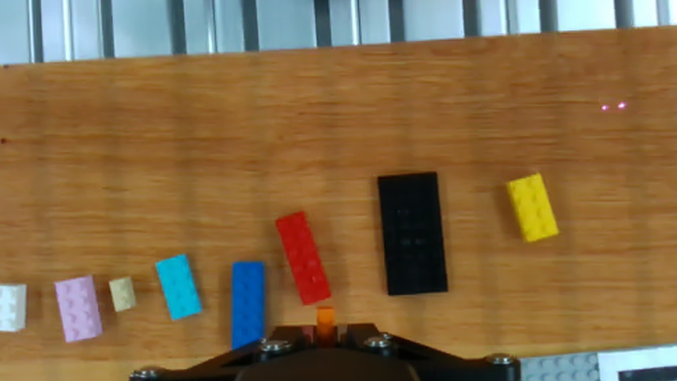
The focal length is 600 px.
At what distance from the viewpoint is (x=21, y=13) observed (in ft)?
1.09

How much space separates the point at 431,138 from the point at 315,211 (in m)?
0.07

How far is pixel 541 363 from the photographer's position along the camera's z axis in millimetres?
319

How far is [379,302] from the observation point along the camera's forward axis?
32.4 cm

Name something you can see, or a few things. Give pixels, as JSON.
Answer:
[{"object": "small orange block", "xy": [325, 320]}]

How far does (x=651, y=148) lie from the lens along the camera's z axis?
1.048 feet

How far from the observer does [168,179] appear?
0.33m

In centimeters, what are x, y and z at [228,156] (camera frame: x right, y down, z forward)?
(-6.0, -1.9, 32.6)

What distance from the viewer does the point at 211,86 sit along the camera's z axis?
1.069 ft

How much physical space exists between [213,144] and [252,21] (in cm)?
7.1

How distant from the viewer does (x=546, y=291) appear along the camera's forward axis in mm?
321

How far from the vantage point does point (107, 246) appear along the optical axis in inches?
12.92

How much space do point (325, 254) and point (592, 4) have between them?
0.20 metres

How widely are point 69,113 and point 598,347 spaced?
31.2 cm

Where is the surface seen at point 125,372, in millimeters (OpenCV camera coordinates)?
(-117, 99, 328)
